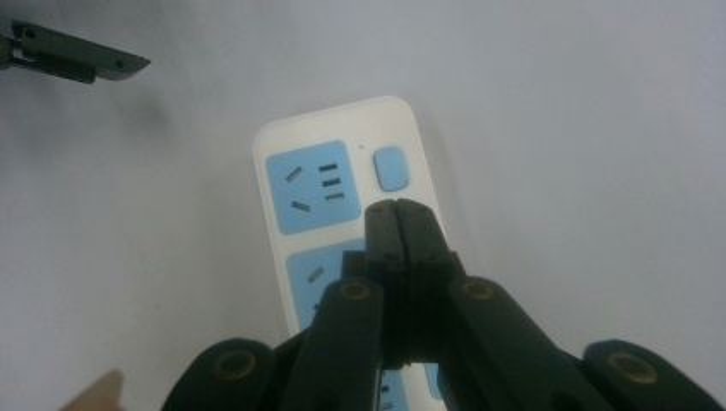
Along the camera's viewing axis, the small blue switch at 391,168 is 15cm out.
